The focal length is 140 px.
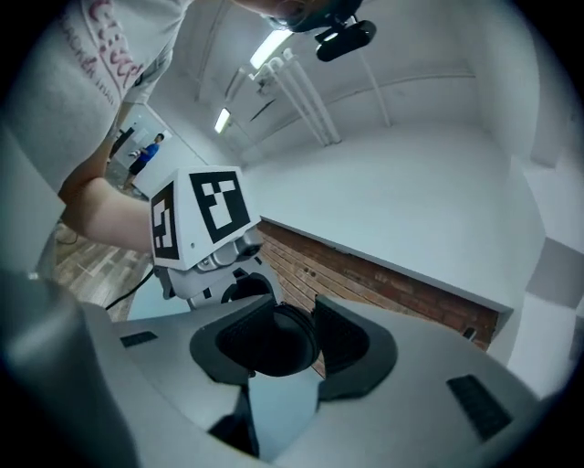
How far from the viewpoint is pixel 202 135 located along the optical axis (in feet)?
10.942

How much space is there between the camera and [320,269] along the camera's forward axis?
3.051 ft

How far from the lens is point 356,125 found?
5.203 ft

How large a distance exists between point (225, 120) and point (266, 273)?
4.252m

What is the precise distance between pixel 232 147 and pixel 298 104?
3162 mm

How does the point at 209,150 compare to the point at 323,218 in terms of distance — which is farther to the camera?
the point at 209,150

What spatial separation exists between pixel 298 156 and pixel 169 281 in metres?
2.379

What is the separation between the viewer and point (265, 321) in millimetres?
90

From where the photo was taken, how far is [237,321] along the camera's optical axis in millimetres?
68

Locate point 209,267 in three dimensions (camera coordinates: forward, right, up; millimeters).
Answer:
(101, -68, -29)

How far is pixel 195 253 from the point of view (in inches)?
3.01

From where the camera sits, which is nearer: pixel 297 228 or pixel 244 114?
pixel 297 228

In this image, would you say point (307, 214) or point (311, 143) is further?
point (311, 143)

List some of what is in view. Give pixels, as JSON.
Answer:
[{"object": "case", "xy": [273, 340]}]

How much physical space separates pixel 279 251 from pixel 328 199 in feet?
2.111

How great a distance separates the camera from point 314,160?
1.729 metres

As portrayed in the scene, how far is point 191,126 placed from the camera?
3.074 meters

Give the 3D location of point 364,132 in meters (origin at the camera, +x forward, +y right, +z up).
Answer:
(1.487, 0.951, 1.300)
